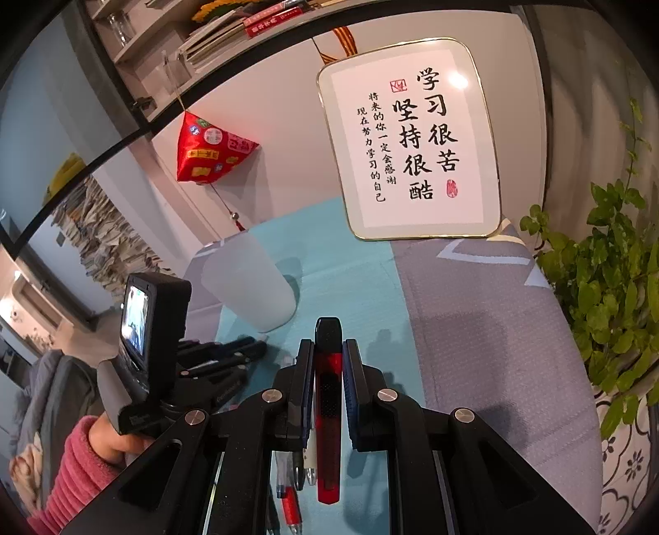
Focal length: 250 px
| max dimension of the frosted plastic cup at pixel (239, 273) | 0.117 metres. |
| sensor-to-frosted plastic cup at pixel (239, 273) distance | 0.229 metres. |
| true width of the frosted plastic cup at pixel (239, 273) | 0.069 metres. |
